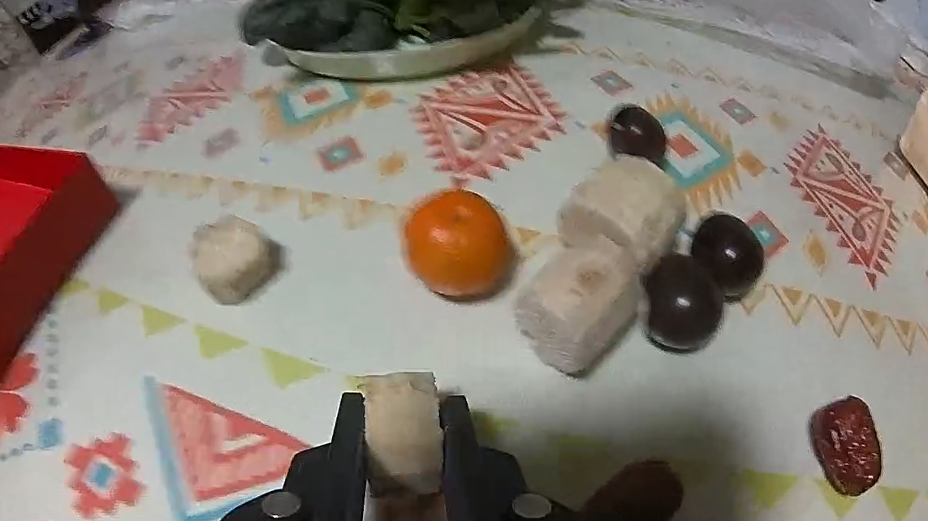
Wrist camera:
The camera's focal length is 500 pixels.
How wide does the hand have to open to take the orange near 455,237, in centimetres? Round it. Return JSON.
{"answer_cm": 3}
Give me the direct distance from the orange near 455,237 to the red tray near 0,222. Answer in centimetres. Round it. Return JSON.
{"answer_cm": 28}
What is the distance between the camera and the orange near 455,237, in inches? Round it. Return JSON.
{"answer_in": 6}
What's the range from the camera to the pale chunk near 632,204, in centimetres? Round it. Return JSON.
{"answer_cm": 13}
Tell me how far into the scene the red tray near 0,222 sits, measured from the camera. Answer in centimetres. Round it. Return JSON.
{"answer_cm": 24}
